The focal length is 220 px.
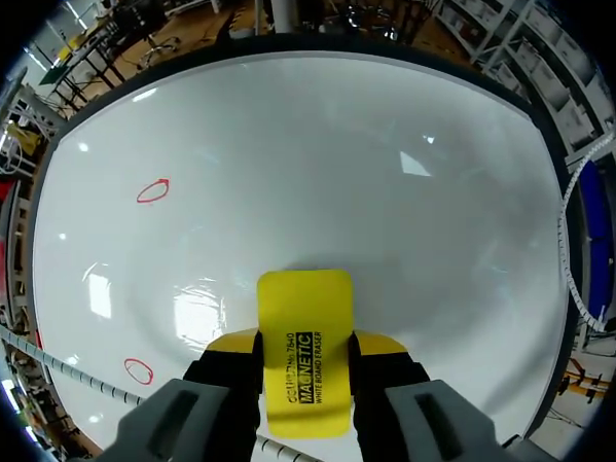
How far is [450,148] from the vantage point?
14.8cm

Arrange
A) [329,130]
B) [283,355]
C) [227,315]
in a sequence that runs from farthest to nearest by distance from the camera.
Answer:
[329,130] > [227,315] > [283,355]

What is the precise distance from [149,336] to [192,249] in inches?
3.37

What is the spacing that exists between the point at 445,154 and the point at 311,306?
159 mm

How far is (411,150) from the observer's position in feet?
0.481

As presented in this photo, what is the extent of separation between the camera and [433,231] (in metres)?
0.136

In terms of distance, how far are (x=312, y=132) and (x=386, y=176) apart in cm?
6.3

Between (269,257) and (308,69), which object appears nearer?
(269,257)

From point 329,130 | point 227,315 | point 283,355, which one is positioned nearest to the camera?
point 283,355

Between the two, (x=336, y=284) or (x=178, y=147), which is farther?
(x=178, y=147)

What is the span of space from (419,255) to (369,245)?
0.037m

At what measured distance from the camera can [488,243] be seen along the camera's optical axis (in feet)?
0.438

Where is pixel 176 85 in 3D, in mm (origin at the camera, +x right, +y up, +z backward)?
(-144, 162, -166)

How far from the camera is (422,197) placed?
140 millimetres

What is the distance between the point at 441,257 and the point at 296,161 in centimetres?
12.3

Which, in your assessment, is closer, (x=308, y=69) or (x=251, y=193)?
(x=251, y=193)

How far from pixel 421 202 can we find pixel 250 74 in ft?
0.619

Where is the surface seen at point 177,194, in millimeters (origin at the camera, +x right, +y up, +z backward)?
(-99, 28, -142)

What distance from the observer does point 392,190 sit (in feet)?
0.462

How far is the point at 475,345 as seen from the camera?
11.9cm

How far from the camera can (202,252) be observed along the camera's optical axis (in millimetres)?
135

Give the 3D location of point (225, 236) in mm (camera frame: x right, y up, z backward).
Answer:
(-54, -3, -136)

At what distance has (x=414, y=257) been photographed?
13.3 cm
